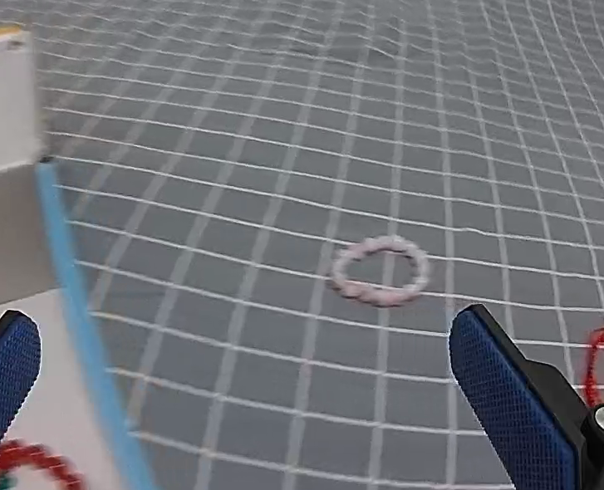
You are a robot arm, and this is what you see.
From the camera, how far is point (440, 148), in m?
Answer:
0.508 metres
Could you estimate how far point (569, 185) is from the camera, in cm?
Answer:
49.7 centimetres
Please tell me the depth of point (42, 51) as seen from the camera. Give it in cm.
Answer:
55.6 centimetres
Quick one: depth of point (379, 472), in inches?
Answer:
11.4 inches
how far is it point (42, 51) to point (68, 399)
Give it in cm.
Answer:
47.4 centimetres
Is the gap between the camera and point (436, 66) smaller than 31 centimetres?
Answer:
No
